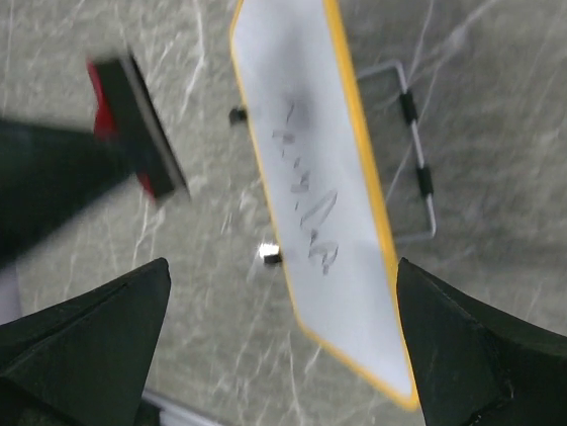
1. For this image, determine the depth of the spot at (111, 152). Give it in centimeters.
17.2 cm
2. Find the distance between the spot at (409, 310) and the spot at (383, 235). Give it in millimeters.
72 mm
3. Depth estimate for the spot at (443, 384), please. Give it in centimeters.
10.0 cm
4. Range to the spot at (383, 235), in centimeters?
19.8 cm
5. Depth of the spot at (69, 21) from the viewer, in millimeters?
553 mm
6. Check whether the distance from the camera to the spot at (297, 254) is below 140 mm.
no
